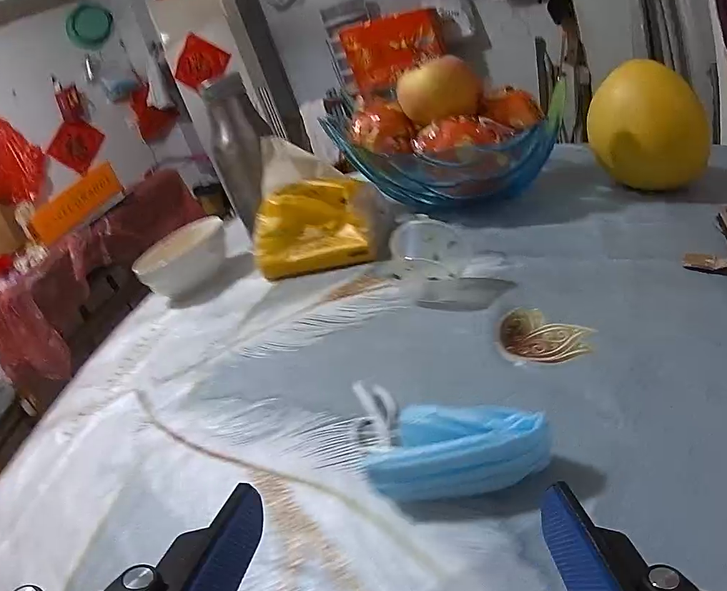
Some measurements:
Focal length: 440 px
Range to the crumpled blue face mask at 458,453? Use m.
That's 0.140 meters.
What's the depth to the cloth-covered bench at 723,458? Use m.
It's 0.123 meters away.
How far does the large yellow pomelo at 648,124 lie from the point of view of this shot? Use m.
Its depth is about 0.292 meters.
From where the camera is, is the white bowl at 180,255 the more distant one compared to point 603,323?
yes
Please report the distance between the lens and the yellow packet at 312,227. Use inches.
Somewhere near 15.4 inches.
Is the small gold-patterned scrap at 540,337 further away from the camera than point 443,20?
no
